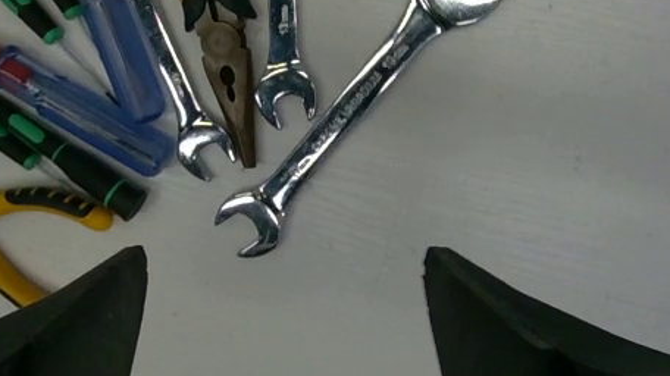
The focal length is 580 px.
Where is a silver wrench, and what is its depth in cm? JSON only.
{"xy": [199, 131], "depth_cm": 27.9}
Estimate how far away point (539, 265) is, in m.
0.270
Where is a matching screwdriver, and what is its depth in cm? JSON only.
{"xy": [113, 24], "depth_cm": 26.5}
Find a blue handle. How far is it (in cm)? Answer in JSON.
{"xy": [68, 105], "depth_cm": 27.8}
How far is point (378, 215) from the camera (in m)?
0.278
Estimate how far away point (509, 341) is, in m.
0.091
